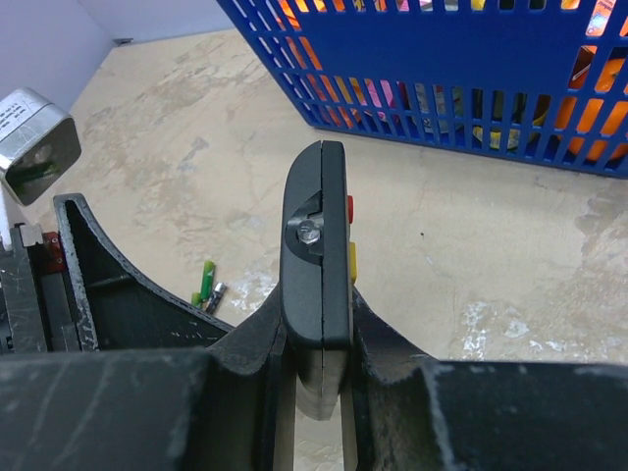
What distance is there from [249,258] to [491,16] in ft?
0.969

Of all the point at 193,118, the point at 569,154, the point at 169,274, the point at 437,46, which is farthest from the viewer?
the point at 193,118

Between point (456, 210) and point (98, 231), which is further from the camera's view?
point (456, 210)

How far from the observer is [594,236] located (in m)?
0.304

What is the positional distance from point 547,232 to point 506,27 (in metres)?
0.166

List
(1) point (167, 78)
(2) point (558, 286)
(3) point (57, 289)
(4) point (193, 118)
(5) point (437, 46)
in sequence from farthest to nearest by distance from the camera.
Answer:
(1) point (167, 78)
(4) point (193, 118)
(2) point (558, 286)
(5) point (437, 46)
(3) point (57, 289)

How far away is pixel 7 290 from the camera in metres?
0.139

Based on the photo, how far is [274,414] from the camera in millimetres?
63

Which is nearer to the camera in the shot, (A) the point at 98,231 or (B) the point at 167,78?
(A) the point at 98,231

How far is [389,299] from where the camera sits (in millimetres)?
337

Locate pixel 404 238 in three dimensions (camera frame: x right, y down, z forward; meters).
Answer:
(0.077, -0.002, 0.359)

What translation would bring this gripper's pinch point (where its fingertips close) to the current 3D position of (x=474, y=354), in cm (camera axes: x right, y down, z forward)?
(11.9, 6.9, 14.5)

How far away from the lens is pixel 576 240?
0.307 m

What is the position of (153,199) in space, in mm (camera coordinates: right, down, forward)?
(-221, -55, 505)

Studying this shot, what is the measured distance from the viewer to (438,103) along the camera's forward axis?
1.082 feet

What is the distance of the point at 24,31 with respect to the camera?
65.5cm

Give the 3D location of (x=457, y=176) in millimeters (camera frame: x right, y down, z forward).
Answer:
(131, -63, 370)

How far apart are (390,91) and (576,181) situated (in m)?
0.181

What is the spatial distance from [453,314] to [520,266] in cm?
6.7

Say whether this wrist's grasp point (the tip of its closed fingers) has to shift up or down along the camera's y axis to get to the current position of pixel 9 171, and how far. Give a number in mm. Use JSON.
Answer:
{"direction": "up", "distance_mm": 49}

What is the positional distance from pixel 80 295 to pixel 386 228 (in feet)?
0.903

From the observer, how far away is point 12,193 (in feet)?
0.587

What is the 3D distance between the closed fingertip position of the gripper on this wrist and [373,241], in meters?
0.225

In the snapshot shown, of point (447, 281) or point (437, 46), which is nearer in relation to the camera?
point (437, 46)

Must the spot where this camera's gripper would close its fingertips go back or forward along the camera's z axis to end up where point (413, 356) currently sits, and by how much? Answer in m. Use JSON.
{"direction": "back", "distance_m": 0.074}

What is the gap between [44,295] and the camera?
14.9 cm

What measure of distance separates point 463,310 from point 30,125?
11.97 inches
